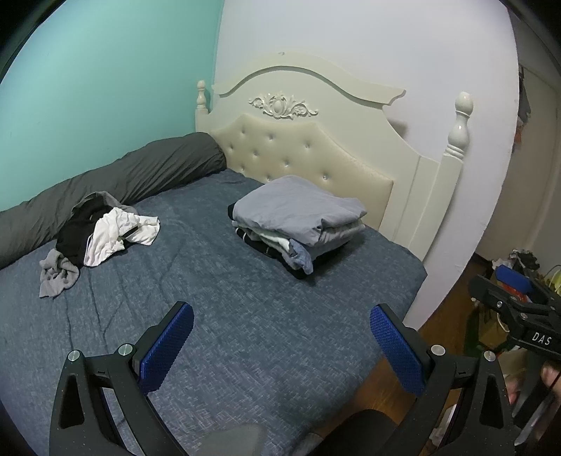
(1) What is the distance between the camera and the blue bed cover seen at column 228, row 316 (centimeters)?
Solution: Approximately 45.0 centimeters.
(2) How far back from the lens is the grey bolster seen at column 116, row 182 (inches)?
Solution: Around 29.3 inches.
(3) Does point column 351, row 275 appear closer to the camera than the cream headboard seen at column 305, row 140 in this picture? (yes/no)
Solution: yes
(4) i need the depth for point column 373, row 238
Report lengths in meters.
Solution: Approximately 0.663 meters.
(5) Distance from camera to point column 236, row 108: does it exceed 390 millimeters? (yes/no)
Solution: yes
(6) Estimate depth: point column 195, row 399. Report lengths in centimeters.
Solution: Roughly 27.9 centimeters.
